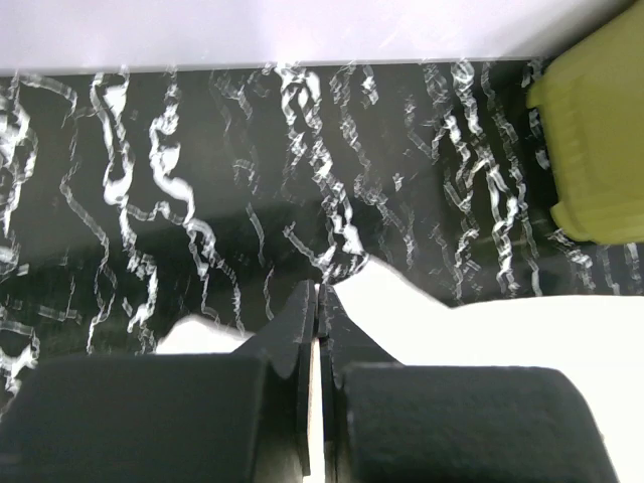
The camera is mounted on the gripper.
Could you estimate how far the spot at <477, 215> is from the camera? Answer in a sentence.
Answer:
Along the camera's viewing axis, the spot at <477, 215> is 17 in out.
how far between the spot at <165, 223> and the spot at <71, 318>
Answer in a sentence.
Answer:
The segment joining the spot at <165, 223> and the spot at <71, 318> has a length of 4 in.
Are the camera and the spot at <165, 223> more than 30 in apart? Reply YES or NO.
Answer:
NO.
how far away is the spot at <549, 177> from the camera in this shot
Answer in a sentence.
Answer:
Seen from the camera, the spot at <549, 177> lies at a depth of 20 in.
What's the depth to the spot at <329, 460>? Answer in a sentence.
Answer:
In camera coordinates, the spot at <329, 460> has a depth of 3 in.
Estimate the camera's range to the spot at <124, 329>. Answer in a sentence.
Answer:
The camera is separated from the spot at <124, 329> by 12 in.
